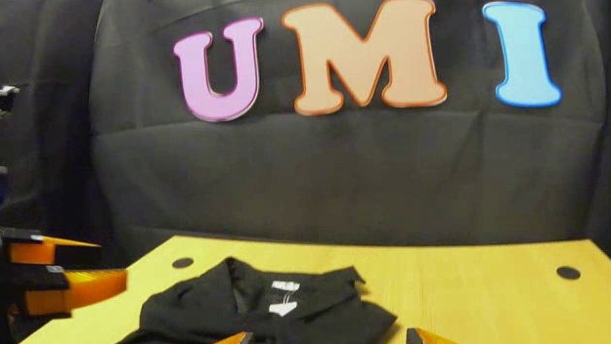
Between pixel column 209, row 310 and pixel column 506, row 179, the greater distance from the camera belongs to pixel column 506, row 179.
Pixel column 236, row 70 sits 31.4 in from the camera.
Looking at pixel column 537, row 202 and pixel column 233, row 205, the camera sits closer to pixel column 537, row 202.
Pixel column 564, row 74 sits 21.5 in from the camera.
Going straight from pixel column 312, row 81 to pixel column 233, row 205 covers 16.9 in.
